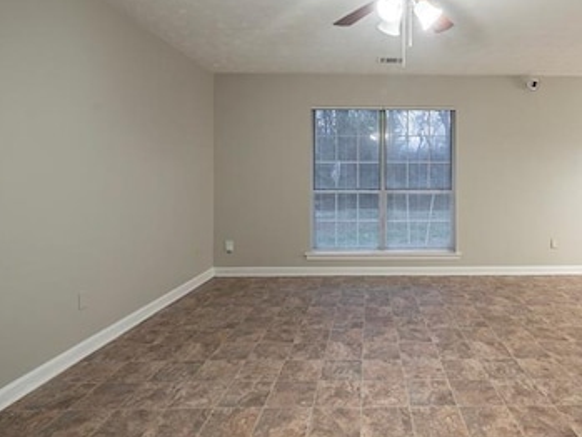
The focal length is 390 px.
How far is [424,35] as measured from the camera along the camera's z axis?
333 centimetres

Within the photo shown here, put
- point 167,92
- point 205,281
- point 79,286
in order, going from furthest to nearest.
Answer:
point 205,281 > point 167,92 > point 79,286

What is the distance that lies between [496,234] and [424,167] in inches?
49.7

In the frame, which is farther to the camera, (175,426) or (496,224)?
(496,224)

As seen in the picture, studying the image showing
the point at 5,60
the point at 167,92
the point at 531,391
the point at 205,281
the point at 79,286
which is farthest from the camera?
the point at 205,281

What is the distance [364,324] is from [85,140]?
2446 millimetres

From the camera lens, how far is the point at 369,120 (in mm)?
4946

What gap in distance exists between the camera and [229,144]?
5.21 meters

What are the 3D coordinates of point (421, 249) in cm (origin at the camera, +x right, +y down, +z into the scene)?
(174, 41, 489)

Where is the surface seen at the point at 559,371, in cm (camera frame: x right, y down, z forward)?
(169, 97, 216)

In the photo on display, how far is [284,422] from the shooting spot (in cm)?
204

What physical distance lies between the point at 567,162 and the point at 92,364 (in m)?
5.17

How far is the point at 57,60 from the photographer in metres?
2.86

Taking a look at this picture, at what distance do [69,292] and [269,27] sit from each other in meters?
2.49

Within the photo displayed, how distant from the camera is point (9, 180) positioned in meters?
2.56

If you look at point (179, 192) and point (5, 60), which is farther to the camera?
point (179, 192)

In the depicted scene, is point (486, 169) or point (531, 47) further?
point (486, 169)

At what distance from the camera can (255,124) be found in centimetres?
512

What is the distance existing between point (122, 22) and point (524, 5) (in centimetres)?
311

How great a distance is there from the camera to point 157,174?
4034 millimetres

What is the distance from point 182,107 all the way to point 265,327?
98.2 inches

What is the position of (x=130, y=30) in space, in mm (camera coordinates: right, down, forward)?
(-1213, -1531, 3586)

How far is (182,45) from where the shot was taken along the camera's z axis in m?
4.19
